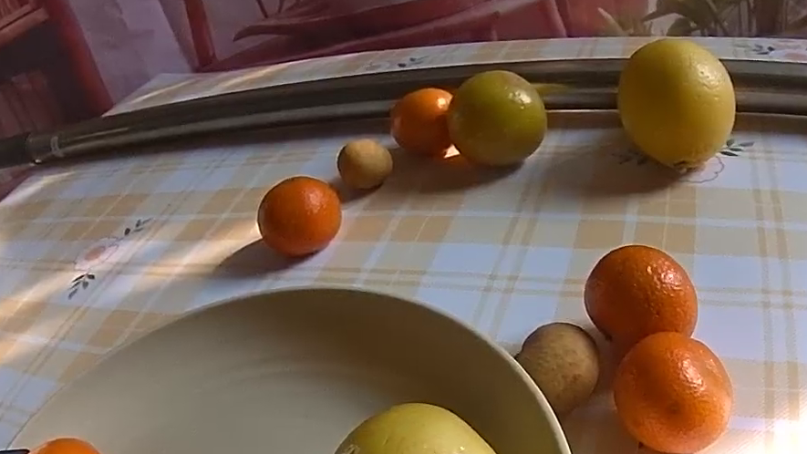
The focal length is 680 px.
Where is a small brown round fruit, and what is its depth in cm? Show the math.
Pixel: (558, 355)
Endpoints: (539, 328), (589, 397)
Size in pixels = √((589 - 539)² + (397 - 328)²) = 85 px
Real size ≈ 2.6 cm
Depth = focal length · real size / size in pixels = 680 · 2.6 / 85 = 20.8 cm
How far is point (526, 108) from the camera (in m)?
0.30
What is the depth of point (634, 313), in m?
0.20
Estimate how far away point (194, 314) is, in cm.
24.3
